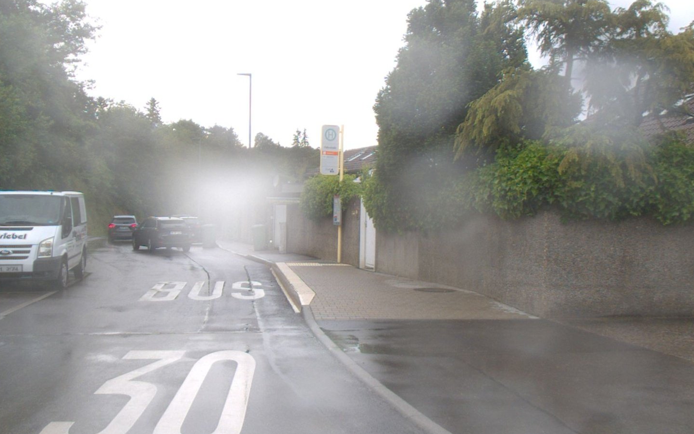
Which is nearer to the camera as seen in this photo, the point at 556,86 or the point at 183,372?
the point at 183,372

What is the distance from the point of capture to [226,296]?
14.1 meters

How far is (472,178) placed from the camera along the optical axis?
1358 cm

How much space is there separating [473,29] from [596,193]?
570 cm

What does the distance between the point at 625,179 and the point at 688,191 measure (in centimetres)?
98

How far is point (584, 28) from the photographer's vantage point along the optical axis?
12.0 meters

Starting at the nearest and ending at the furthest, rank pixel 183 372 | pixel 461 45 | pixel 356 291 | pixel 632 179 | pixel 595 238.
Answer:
pixel 183 372 → pixel 632 179 → pixel 595 238 → pixel 356 291 → pixel 461 45

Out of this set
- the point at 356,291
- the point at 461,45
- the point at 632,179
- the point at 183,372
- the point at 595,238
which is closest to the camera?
the point at 183,372

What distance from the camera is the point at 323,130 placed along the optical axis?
21.5m

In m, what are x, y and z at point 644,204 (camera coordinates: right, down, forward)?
(4.17, -0.18, 11.06)

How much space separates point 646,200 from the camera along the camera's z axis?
441 inches

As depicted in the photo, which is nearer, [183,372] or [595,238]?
[183,372]

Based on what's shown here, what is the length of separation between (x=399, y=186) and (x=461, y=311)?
5.40 meters

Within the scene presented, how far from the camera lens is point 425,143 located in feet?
46.7

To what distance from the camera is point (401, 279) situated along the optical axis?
51.3 ft

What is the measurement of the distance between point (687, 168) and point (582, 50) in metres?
2.49

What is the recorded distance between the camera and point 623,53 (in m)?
12.3

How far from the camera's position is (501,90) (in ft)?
39.9

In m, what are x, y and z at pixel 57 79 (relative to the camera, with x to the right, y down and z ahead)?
(-11.04, -5.01, 29.14)

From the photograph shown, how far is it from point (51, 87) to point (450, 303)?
22.1m

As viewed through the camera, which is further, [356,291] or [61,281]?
[61,281]

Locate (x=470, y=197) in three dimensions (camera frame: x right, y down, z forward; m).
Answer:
(2.11, -0.33, 13.41)

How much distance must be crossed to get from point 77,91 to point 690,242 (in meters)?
26.8
